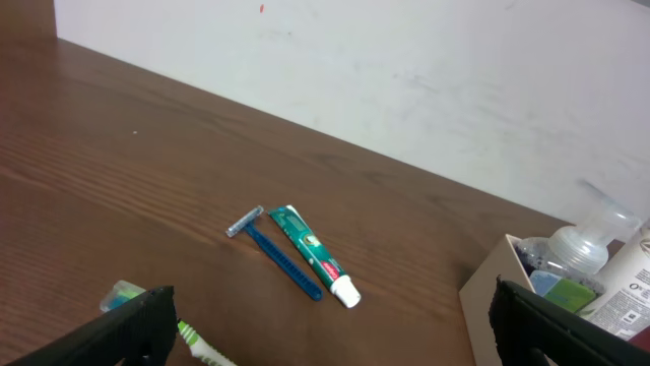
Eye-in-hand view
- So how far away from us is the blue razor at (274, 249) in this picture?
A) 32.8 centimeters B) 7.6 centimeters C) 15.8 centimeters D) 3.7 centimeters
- A
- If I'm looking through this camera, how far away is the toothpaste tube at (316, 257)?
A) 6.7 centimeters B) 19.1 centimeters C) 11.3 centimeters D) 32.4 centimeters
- D
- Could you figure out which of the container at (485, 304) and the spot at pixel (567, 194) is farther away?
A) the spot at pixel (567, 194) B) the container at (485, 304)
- A
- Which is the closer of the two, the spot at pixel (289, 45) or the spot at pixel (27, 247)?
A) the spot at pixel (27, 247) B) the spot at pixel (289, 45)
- A
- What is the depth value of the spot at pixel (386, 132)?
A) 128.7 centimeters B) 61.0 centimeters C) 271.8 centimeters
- B
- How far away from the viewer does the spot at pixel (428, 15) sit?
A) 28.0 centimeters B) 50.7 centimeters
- B
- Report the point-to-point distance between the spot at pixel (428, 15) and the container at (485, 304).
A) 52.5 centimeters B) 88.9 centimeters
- A
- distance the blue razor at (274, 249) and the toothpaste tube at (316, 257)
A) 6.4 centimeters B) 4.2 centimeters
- B
